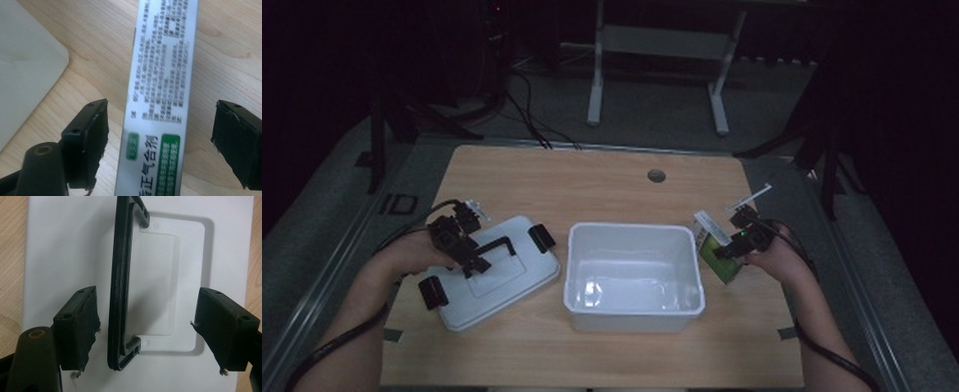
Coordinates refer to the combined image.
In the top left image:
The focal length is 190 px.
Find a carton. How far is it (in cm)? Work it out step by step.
Pixel: (163, 65)
Edges: (127, 101), (187, 108)
Span in pixels = √((187 − 127)² + (108 − 101)²) = 60 px
Actual span ≈ 2.7 cm
Distance from the camera = focal length × actual span ÷ span in pixels = 190 × 2.7 ÷ 60 = 8.6 cm
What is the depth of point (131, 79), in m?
0.08
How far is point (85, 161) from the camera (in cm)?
6.9
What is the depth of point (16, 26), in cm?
10.3
